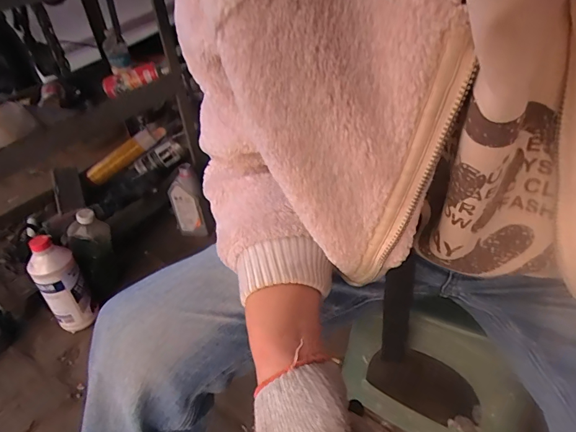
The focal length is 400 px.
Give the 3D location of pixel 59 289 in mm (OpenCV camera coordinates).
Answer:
(-496, 159, 845)

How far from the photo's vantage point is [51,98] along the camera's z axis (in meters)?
1.082

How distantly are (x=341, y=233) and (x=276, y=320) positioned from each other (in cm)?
7.7

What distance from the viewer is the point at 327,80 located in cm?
22.1

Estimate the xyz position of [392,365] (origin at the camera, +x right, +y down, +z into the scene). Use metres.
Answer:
(0.201, 0.289, 0.771)

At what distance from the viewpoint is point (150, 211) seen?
107.3cm

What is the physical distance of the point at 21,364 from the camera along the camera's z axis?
0.843m

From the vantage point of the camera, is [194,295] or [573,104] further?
[194,295]

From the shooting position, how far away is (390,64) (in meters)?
0.219

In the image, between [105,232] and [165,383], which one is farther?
[105,232]

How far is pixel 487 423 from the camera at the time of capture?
0.557 metres

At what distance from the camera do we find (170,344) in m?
0.395

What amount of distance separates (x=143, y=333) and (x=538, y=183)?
356 millimetres

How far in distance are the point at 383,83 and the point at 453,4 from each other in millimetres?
49

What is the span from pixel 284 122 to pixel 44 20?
151.0 cm

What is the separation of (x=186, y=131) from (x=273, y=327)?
110.2 cm

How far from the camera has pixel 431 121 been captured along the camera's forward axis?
0.751 ft

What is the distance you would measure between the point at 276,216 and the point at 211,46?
138 mm

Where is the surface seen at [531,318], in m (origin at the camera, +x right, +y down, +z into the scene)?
(0.237, 0.101, 0.399)

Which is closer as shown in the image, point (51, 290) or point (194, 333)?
point (194, 333)

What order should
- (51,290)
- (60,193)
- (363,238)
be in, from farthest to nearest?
(60,193), (51,290), (363,238)

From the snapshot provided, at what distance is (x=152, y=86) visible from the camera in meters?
1.122

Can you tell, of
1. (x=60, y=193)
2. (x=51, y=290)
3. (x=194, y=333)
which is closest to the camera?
(x=194, y=333)
